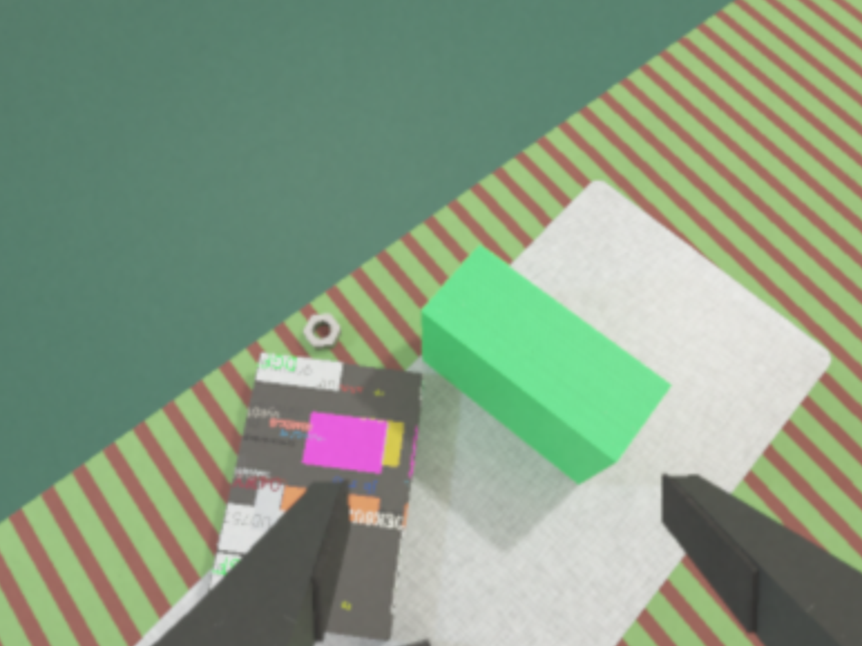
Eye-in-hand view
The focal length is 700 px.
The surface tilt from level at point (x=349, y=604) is 0 deg.
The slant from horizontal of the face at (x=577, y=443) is 89 deg.
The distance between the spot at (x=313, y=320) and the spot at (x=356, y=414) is 8.9 cm.
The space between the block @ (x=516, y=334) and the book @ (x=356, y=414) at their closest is 1.2 cm.
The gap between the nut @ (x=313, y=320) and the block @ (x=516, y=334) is 7.0 cm.
